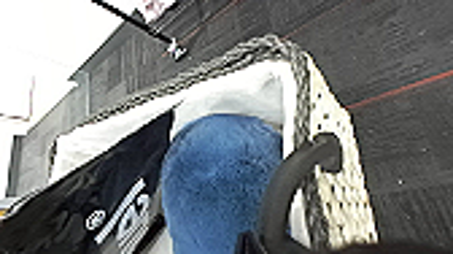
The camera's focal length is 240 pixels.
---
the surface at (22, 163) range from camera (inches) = 96.6
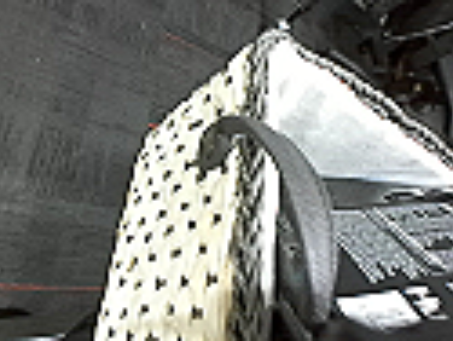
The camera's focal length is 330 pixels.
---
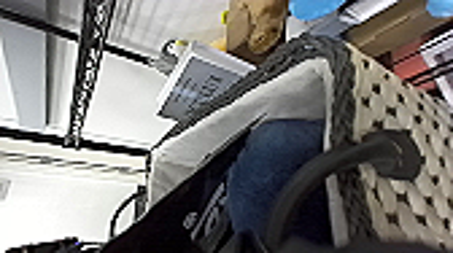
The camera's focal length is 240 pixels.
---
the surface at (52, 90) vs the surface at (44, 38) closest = surface at (44, 38)
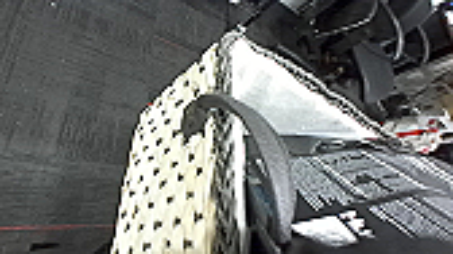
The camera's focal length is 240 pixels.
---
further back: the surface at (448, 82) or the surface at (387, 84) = surface at (448, 82)
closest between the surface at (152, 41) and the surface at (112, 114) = surface at (112, 114)
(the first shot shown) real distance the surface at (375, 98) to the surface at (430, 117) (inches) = 4.9
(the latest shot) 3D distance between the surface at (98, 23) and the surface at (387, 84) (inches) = 59.7
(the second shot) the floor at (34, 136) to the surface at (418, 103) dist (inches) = 57.0
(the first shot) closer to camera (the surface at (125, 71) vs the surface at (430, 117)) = surface at (430, 117)
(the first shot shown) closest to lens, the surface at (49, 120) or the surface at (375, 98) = surface at (375, 98)
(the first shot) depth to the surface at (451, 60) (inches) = 22.0
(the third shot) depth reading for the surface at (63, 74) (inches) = 34.3
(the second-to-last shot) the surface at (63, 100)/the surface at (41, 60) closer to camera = surface at (41, 60)
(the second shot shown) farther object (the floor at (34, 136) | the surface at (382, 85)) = surface at (382, 85)
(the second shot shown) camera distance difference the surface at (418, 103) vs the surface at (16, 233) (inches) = 28.1
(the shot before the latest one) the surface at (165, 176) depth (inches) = 14.6
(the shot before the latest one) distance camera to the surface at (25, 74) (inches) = 34.5
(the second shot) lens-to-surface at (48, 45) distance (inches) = 32.1
